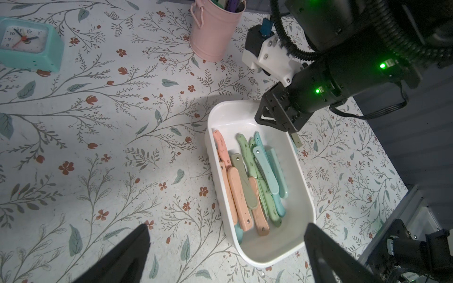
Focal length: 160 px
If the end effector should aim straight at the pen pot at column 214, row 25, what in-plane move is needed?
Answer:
2.2 centimetres left and 13.8 centimetres up.
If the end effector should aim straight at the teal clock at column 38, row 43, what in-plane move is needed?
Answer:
27.7 centimetres left and 10.3 centimetres up.
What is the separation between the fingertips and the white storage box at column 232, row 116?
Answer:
24.4 centimetres.
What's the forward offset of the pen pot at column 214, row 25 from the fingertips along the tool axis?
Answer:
30.8 centimetres.
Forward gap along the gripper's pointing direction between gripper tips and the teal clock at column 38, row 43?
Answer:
20.7 centimetres.
